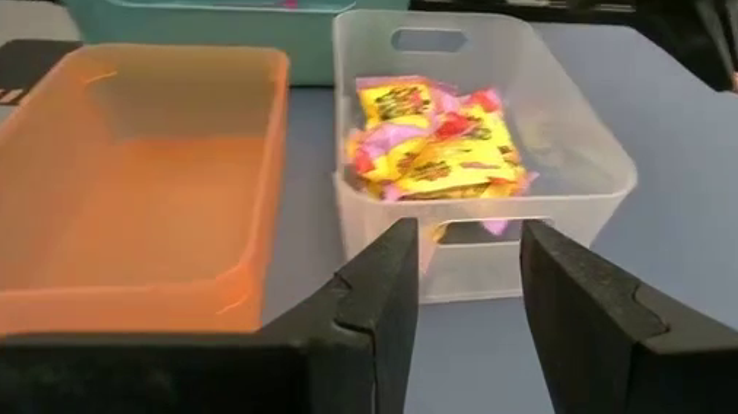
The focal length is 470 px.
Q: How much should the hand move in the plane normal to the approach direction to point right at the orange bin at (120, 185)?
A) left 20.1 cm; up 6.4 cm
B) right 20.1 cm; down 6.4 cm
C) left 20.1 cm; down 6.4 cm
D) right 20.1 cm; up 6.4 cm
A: C
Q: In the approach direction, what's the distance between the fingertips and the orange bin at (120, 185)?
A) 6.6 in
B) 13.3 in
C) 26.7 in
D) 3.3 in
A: A
